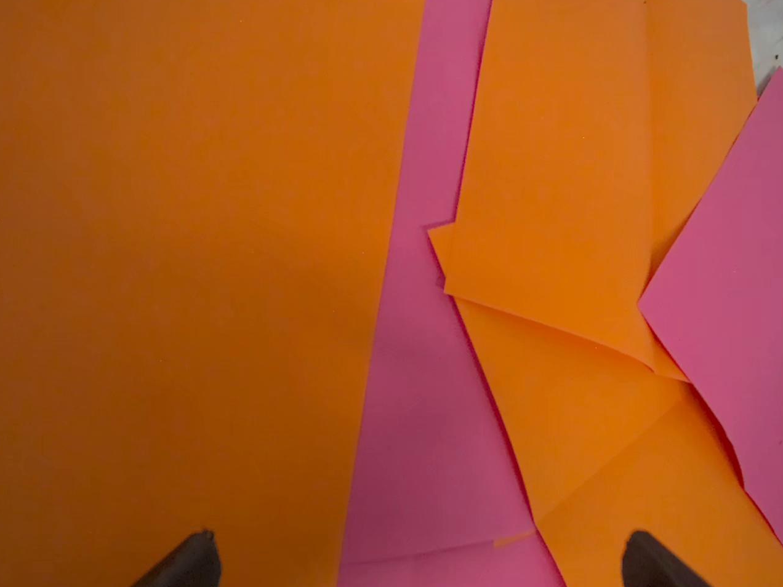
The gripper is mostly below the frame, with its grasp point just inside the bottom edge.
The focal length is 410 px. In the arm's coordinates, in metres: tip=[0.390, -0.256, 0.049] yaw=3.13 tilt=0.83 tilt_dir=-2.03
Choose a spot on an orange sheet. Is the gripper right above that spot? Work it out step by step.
Orange sheet: at (120, 149)
Going straight down, the gripper lands at: (372, 528)
Error right in the image ~ -0.078 m
Error up in the image ~ 0.098 m
Image right, in the arm's axes = (cos(yaw), sin(yaw)) = (cos(3.13), sin(3.13)) = (-1.000, 0.012)
Image up, in the arm's axes = (-sin(yaw), cos(yaw)) = (-0.012, -1.000)
Move = error right * image right + error up * image up = -0.078 * (-1.000, 0.012) + 0.098 * (-0.012, -1.000) = (0.077, -0.099) m
Target = tip + move = (0.390, -0.256) + (0.077, -0.099) = (0.467, -0.355) m
Distance to move = sqrt(0.077**2 + (-0.099)**2) = 0.125 m
Lined up (within 0.02 m)? 0.125 >= 0.02, so no
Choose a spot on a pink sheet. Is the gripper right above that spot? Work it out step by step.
Pink sheet: at (781, 299)
Going straight down, the gripper lands at: (372, 528)
Error right in the image ~ 0.230 m
Error up in the image ~ 0.094 m
Image right, in the arm's axes = (cos(yaw), sin(yaw)) = (cos(3.13), sin(3.13)) = (-1.000, 0.012)
Image up, in the arm's axes = (-sin(yaw), cos(yaw)) = (-0.012, -1.000)
Move = error right * image right + error up * image up = 0.230 * (-1.000, 0.012) + 0.094 * (-0.012, -1.000) = (-0.231, -0.091) m
Target = tip + move = (0.390, -0.256) + (-0.231, -0.091) = (0.159, -0.347) m
Distance to move = sqrt((-0.231)**2 + (-0.091)**2) = 0.248 m
Lined up (within 0.02 m)? 0.248 >= 0.02, so no
